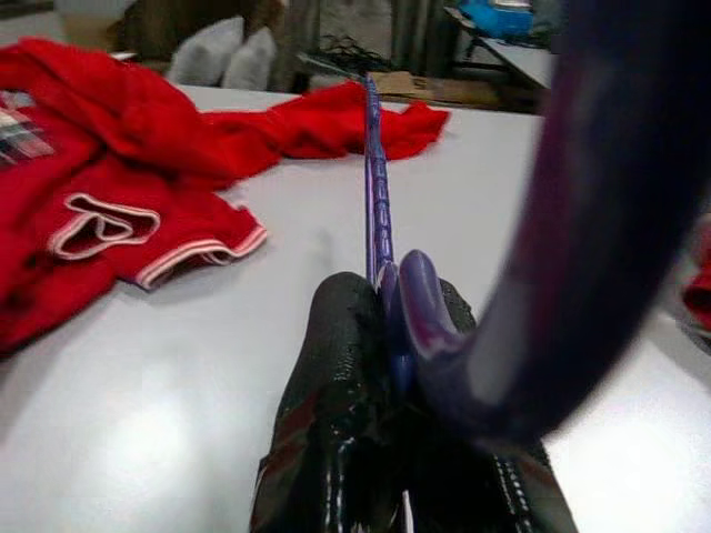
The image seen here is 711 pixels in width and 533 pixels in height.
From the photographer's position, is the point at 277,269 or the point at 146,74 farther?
the point at 146,74

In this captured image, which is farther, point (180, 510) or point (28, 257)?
point (28, 257)

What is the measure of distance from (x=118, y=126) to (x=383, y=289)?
0.372m

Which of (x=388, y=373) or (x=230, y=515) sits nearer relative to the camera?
(x=388, y=373)

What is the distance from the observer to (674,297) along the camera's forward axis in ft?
1.144

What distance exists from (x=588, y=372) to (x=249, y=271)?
0.292 m

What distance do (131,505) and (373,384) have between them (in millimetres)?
179

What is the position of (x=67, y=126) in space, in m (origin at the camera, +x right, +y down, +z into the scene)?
(-0.237, -0.113, 0.370)

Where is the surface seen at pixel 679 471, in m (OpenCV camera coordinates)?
(0.163, 0.105, 0.228)

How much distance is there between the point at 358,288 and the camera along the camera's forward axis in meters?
0.080

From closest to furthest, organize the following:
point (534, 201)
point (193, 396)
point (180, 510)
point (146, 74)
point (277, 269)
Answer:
point (534, 201) < point (180, 510) < point (193, 396) < point (277, 269) < point (146, 74)

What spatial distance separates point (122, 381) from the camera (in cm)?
23.8

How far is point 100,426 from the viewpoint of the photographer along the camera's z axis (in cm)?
21.6

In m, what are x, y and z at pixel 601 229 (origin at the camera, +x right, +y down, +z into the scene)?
(0.025, -0.003, 0.046)

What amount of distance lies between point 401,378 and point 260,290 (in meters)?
0.251

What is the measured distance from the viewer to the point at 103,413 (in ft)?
0.728

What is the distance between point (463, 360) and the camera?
6.3 cm

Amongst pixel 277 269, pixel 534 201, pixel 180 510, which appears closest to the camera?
pixel 534 201

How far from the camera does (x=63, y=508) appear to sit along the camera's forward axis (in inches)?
7.34

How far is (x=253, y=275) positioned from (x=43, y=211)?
0.475 ft

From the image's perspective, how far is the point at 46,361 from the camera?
0.798ft

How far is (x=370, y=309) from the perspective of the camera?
77mm

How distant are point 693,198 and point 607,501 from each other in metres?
0.225
